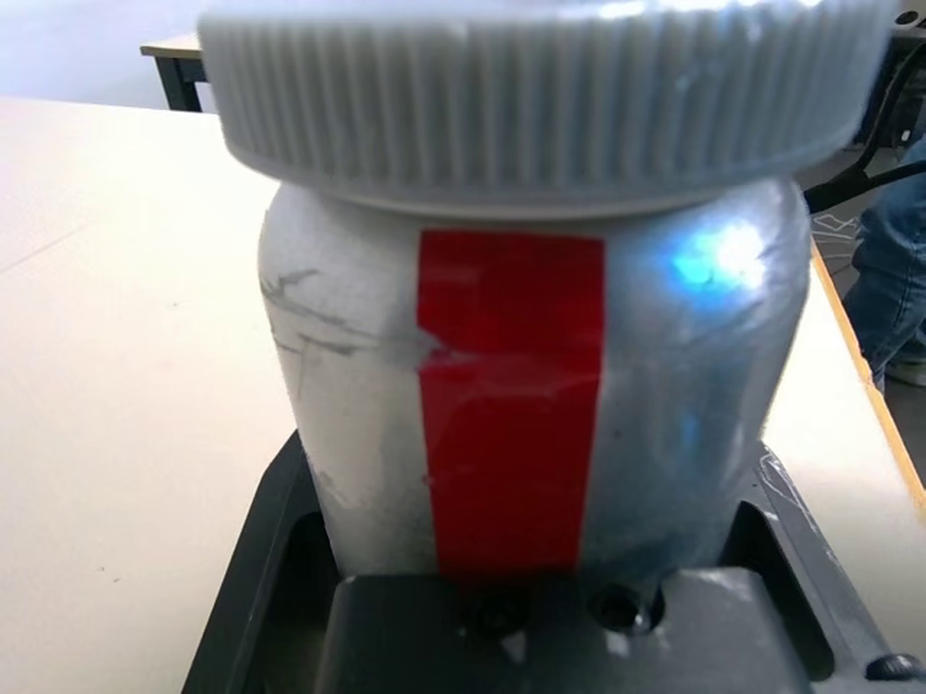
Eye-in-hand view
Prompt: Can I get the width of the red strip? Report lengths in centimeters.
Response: 1.6 cm

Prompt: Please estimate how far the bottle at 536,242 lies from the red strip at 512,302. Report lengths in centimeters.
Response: 0.6 cm

